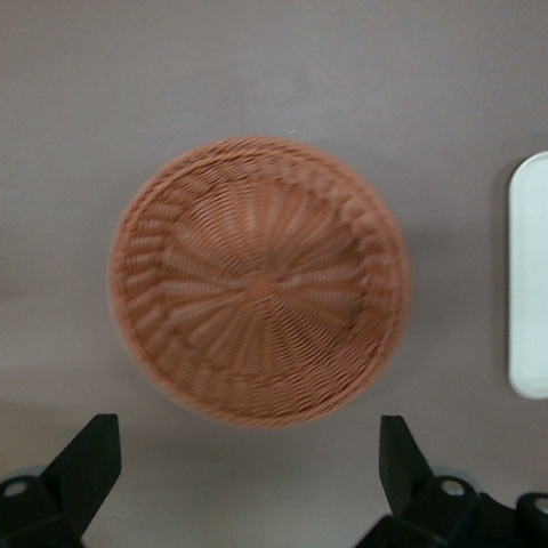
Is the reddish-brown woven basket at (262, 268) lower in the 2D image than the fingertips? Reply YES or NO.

NO

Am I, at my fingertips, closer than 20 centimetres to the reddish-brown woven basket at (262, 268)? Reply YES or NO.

NO

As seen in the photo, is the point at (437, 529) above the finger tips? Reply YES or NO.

NO

